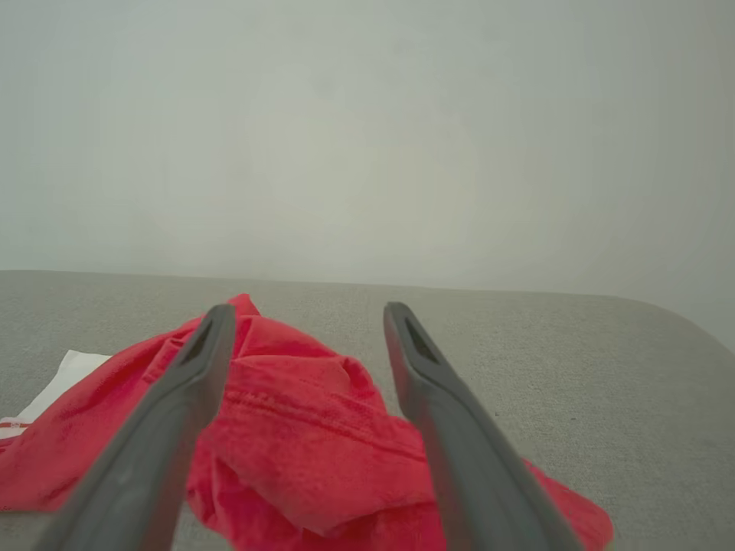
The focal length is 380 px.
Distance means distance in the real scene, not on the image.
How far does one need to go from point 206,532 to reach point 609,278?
2.103 ft

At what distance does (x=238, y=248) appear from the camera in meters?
0.630

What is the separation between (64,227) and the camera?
2.061 ft

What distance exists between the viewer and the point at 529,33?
48.7cm

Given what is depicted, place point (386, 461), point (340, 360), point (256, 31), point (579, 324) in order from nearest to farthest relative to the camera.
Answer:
point (386, 461)
point (340, 360)
point (579, 324)
point (256, 31)

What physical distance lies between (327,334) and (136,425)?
0.993 feet

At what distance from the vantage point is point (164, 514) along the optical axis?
60 mm

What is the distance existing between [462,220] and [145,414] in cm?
56.9

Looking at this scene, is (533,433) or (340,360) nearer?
(340,360)

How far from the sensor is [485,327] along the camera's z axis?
1.312ft

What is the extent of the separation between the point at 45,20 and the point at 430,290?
2.244 feet

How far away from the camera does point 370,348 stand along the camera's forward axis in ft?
1.149

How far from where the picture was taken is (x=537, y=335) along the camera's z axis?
1.293 ft

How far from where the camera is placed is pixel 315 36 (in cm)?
49.2

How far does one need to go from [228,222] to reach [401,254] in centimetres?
29.3

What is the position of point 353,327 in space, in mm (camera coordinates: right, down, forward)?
(-15, 53, 381)

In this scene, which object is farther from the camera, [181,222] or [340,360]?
[181,222]

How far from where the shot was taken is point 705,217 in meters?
0.572

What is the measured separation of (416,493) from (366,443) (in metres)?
0.032

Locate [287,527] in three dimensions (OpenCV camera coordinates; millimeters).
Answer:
(-40, 127, 184)

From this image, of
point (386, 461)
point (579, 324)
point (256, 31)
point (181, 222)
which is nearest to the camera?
point (386, 461)

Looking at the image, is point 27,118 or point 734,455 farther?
point 27,118

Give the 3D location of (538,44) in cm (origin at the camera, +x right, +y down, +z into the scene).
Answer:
(21.5, -29.3, 49.2)
